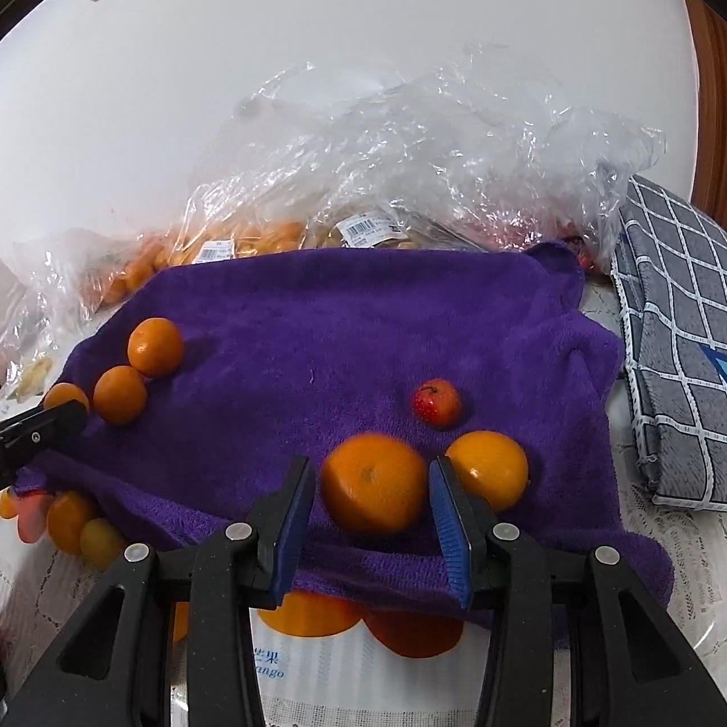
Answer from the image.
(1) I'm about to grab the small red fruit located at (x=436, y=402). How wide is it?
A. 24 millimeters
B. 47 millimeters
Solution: A. 24 millimeters
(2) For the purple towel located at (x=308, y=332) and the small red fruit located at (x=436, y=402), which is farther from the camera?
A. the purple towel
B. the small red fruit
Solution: A. the purple towel
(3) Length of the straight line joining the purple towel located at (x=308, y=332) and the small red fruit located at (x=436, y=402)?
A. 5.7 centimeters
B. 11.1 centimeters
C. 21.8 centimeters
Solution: B. 11.1 centimeters
